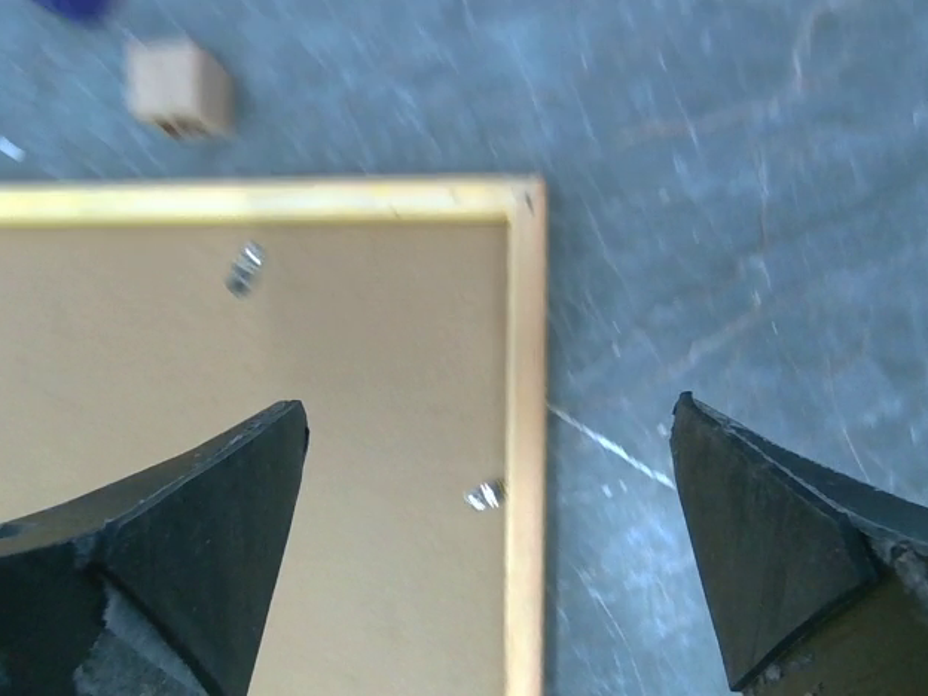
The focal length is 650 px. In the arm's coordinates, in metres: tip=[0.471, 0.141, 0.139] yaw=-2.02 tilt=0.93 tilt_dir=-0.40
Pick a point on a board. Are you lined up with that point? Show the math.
Board: at (69, 350)
Spot straight below the gripper: (510, 393)
Offset right in the image: about -0.204 m
Offset up in the image: about 0.020 m
Image right, in the arm's axes = (cos(yaw), sin(yaw)) = (cos(-2.02), sin(-2.02)) = (-0.434, -0.901)
Image up, in the arm's axes = (-sin(yaw), cos(yaw)) = (0.901, -0.434)
Move = offset right * image right + offset up * image up = -0.204 * (-0.434, -0.901) + 0.020 * (0.901, -0.434) = (0.107, 0.175) m
Target = tip + move = (0.471, 0.141) + (0.107, 0.175) = (0.578, 0.316) m
Length of the move = sqrt(0.107^2 + 0.175^2) = 0.205 m
Lined up (within 0.02 m)? 0.205 >= 0.02, so no
